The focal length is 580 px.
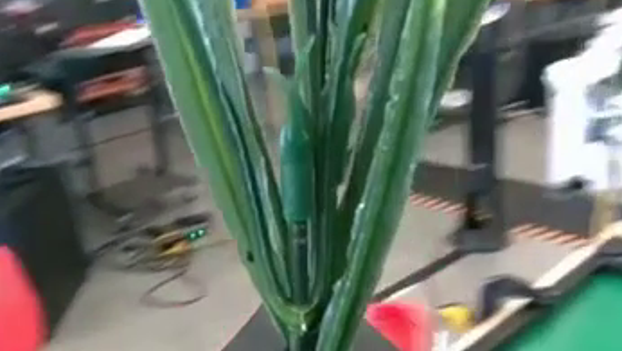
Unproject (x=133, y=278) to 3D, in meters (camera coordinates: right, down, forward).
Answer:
(-0.834, 0.482, 2.635)

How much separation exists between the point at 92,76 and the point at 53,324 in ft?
4.433

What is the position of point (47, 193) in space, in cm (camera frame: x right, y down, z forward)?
(-110.8, 7.4, 233.6)

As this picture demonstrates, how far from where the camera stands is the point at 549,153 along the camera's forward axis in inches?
145.44

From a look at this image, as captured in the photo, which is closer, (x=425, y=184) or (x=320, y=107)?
(x=320, y=107)

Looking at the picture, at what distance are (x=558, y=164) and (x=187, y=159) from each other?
7.609 feet

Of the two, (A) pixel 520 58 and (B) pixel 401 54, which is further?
(A) pixel 520 58

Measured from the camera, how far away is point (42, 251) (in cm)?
223.2

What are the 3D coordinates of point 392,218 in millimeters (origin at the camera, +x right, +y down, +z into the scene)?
(10, 6, 78)

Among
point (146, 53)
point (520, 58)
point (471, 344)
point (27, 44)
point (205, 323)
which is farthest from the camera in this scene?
point (520, 58)

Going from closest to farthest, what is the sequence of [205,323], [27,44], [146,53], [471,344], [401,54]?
[401,54] < [471,344] < [205,323] < [27,44] < [146,53]

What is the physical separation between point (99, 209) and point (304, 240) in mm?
3467

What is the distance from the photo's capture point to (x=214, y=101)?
76 mm

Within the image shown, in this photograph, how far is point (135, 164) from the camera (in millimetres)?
3962

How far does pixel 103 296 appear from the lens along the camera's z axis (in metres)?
2.506

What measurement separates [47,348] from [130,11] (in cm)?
190.4

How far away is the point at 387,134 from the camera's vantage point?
76 millimetres

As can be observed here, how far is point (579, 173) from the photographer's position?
3.102 meters

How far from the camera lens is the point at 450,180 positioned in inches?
135.78

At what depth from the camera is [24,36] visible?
2.883m

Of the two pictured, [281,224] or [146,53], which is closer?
[281,224]

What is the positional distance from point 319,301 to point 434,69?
0.034m

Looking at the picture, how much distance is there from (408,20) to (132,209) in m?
3.321
